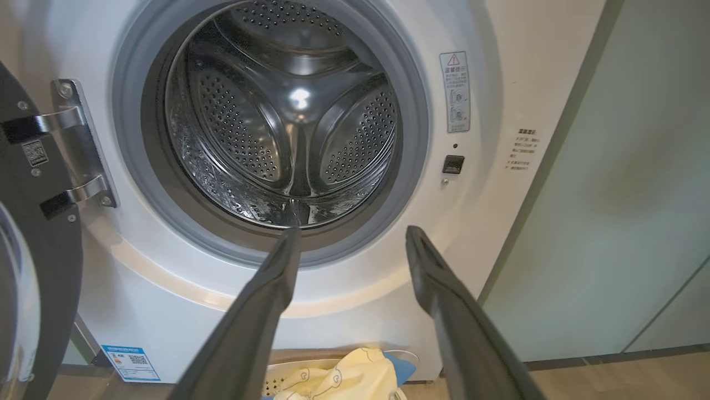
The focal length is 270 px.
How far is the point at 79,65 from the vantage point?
230mm

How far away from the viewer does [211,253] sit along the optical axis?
354 mm

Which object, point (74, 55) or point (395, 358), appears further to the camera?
point (395, 358)

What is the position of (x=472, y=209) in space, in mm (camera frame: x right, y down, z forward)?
(142, 18, 322)

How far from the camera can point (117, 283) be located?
34.6 centimetres

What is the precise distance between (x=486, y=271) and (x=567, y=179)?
157 millimetres

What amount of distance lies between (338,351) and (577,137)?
0.446 metres

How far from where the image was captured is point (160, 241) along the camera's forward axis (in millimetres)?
336

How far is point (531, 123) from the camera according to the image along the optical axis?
27.1 centimetres

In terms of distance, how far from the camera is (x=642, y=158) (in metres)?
0.305

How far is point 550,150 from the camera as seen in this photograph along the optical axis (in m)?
0.290

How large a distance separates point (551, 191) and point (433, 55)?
0.217m

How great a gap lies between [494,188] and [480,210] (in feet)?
0.104

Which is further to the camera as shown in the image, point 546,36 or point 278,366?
point 278,366

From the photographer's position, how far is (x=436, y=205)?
13.20 inches

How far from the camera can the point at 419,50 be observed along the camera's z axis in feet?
0.807

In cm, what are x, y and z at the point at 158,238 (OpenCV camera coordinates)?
(-24.3, 5.5, 33.3)

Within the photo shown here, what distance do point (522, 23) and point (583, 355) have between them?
0.667 meters

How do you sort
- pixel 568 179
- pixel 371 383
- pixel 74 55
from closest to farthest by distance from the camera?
1. pixel 74 55
2. pixel 568 179
3. pixel 371 383

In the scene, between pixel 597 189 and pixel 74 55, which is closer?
pixel 74 55

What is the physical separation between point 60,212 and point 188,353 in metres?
0.310

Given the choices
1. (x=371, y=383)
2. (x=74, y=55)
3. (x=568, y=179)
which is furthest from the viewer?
(x=371, y=383)

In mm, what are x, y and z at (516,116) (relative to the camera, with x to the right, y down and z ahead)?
(162, -78, 266)
